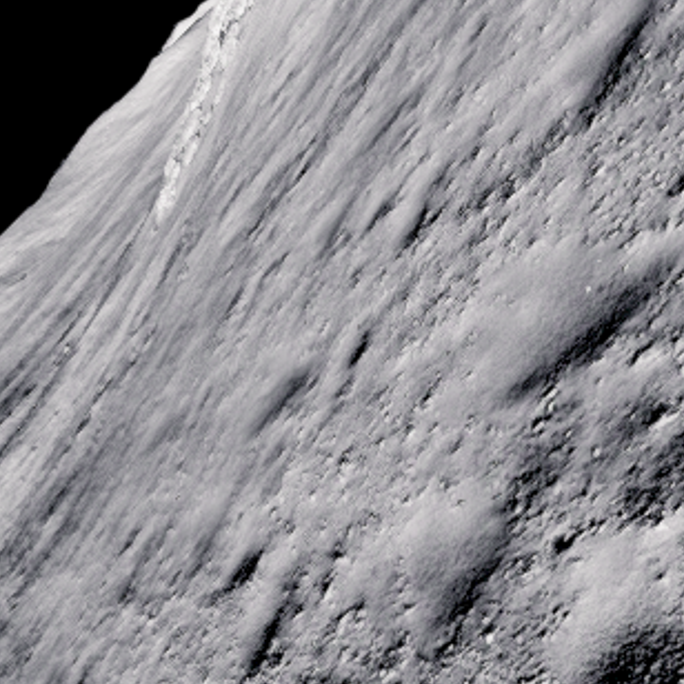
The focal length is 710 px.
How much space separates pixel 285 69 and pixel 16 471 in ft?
59.3

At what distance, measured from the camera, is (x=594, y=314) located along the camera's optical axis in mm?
4471

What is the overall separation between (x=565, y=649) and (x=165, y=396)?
994 centimetres

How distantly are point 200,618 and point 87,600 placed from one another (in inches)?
173

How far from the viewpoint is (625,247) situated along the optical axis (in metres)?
4.56

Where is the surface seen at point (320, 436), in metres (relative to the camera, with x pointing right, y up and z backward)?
(-0.23, -0.90, -6.59)

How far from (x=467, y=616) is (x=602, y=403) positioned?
1401 millimetres

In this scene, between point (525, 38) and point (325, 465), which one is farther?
point (525, 38)

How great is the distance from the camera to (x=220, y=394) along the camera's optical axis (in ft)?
32.0

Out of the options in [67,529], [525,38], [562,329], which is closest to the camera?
[562,329]

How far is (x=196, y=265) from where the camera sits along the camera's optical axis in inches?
616

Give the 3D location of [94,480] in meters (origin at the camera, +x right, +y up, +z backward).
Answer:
(-5.13, -2.88, -14.01)

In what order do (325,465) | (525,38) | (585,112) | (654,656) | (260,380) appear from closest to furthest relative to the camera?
(654,656) → (585,112) → (325,465) → (525,38) → (260,380)

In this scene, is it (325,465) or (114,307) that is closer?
(325,465)

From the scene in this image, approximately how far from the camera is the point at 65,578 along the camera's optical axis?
12.0 meters

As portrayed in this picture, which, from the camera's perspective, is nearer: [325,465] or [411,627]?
[411,627]

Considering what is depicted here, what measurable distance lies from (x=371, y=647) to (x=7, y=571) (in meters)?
15.8

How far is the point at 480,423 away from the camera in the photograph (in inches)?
189

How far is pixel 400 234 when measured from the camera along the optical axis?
739cm

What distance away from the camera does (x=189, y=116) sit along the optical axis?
2548 centimetres

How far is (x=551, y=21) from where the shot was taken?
6998mm

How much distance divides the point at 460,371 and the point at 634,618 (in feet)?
7.64

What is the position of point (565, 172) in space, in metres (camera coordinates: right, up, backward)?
(1.60, 1.23, -5.52)
